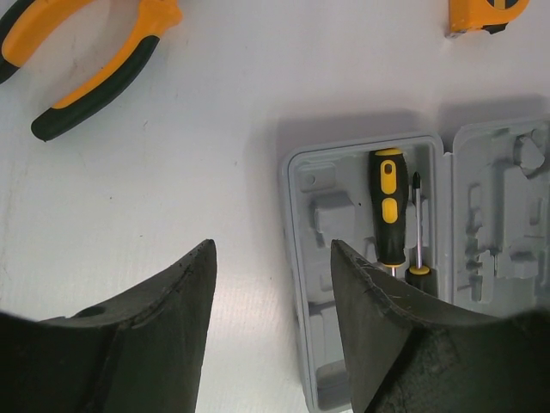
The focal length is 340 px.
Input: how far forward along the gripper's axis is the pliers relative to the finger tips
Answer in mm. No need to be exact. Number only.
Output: 96
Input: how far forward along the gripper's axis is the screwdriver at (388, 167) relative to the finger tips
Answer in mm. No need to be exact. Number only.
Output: 82
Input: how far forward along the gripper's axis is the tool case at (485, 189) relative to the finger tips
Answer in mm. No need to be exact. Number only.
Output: 102
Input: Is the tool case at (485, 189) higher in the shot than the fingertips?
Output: yes
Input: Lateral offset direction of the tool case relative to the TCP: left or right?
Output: right
